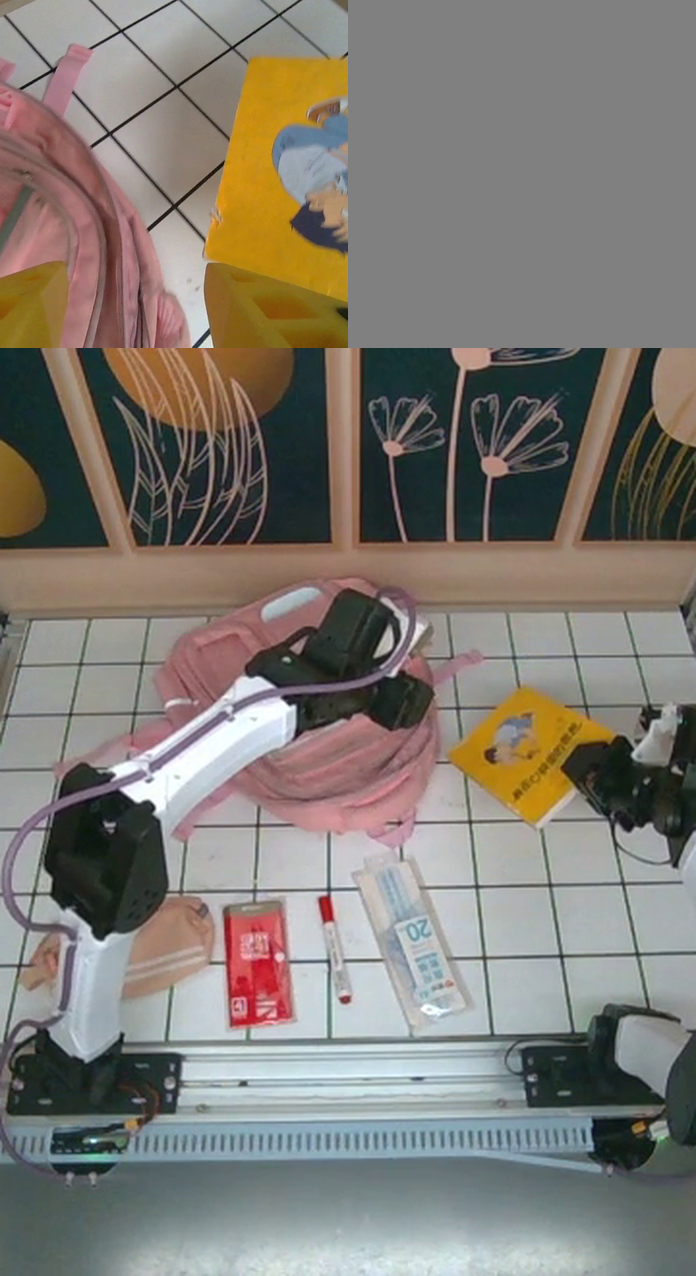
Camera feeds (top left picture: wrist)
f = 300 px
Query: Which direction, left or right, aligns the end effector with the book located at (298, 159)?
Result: Right.
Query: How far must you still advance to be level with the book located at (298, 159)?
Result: 110 millimetres.
